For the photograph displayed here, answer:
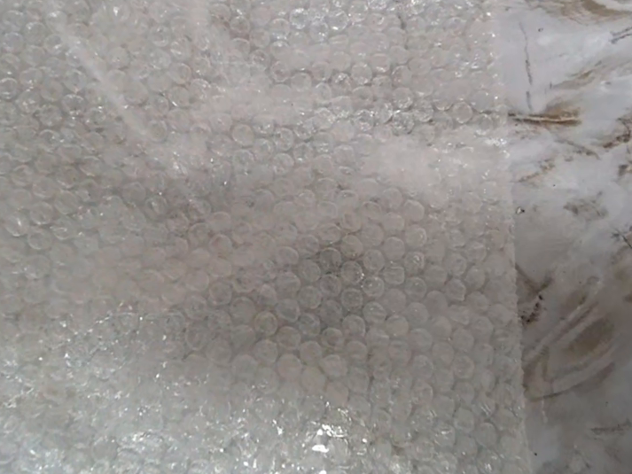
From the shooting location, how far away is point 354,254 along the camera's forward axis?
25.8cm

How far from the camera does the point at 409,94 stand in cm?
27.6

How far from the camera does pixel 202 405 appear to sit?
0.24 meters

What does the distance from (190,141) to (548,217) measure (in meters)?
0.16

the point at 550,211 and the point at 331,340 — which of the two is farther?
the point at 550,211

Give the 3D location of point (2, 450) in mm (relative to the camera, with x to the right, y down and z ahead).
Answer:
(-120, 76, 220)

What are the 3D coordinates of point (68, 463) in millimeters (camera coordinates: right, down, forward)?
(-95, 81, 223)

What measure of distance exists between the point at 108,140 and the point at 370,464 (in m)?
0.17

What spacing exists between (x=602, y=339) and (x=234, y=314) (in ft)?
0.53

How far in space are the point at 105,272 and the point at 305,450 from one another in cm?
10.5

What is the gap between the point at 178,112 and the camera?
257 millimetres

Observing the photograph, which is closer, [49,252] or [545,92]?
[49,252]

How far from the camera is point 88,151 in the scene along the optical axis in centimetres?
24.6

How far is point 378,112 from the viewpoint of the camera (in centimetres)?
27.2

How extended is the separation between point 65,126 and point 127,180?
1.37 inches

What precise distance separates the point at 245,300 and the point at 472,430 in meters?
0.11

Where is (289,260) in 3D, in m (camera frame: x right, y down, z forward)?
(-0.012, 0.009, 0.253)

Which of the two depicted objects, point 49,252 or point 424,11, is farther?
point 424,11

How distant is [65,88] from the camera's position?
0.819ft

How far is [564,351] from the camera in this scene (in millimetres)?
267

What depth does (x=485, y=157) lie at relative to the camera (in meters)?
0.28
